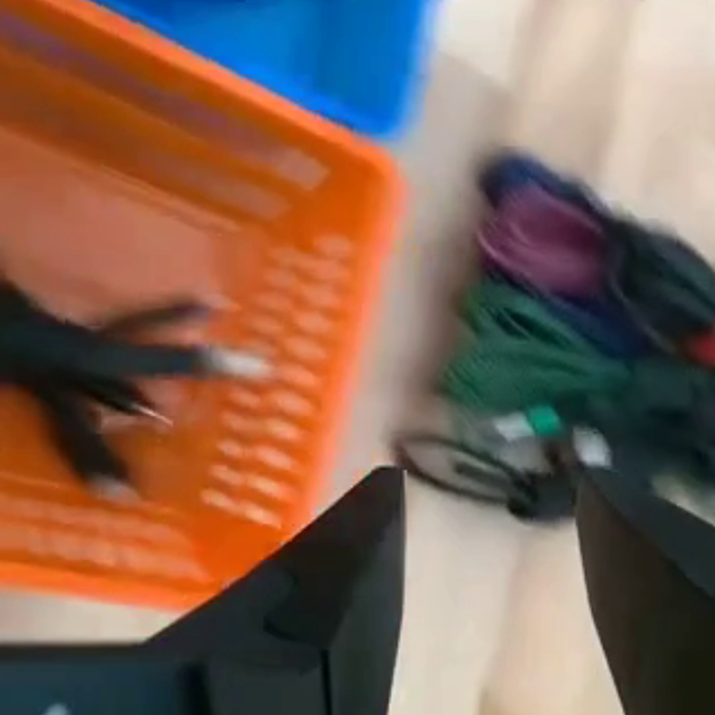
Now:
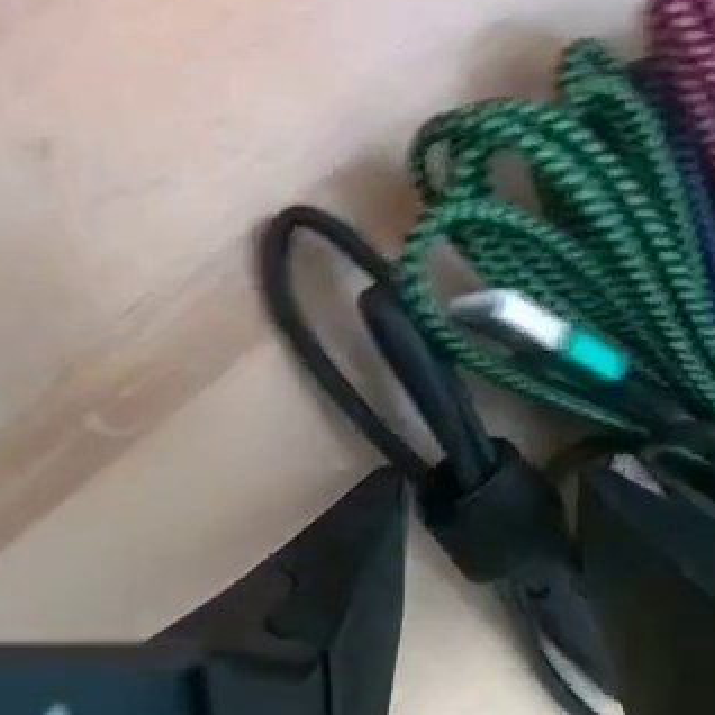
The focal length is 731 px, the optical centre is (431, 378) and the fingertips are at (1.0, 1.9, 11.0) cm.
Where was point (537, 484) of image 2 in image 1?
[562, 488]
